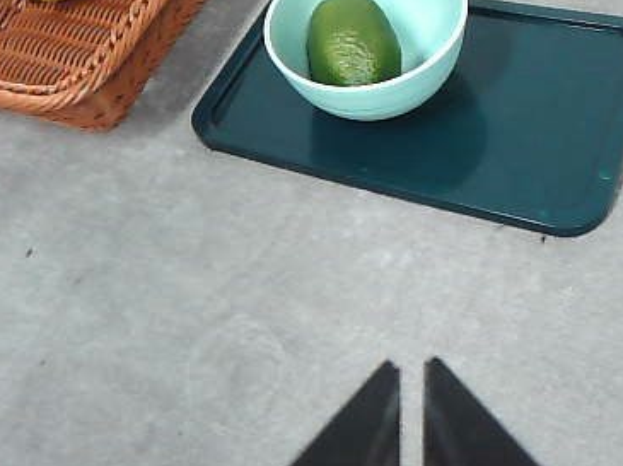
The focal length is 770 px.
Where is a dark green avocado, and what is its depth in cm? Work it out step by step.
Pixel: (352, 40)
Edge pixels: (308, 38), (396, 38)
Size in the image = 396 − 308 = 88 px
Physical size ≈ 5.3 cm
Distance from the camera = focal length × physical size ÷ size in the image = 770 × 5.3 ÷ 88 = 46.4 cm
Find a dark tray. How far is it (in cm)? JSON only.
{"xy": [548, 118], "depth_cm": 45.6}
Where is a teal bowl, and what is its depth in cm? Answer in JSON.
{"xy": [429, 14], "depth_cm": 47.7}
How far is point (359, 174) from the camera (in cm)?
45.3
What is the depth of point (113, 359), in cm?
41.0
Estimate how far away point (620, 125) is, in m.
0.440
